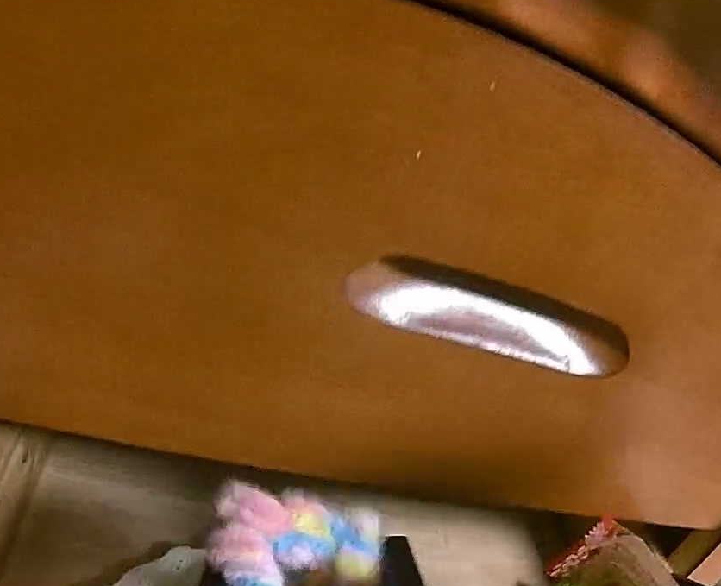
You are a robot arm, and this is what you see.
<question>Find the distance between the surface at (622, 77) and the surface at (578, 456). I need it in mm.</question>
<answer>135 mm</answer>
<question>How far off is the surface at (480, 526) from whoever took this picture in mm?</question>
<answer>Estimated at 311 mm.</answer>
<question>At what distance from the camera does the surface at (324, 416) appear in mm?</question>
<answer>Its depth is about 162 mm.</answer>
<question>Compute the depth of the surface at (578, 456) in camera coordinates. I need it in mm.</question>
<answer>The surface at (578, 456) sits about 183 mm away.</answer>
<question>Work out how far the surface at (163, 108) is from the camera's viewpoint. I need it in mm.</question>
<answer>Roughly 114 mm from the viewpoint.</answer>
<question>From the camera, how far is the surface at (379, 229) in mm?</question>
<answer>136 mm from the camera.</answer>
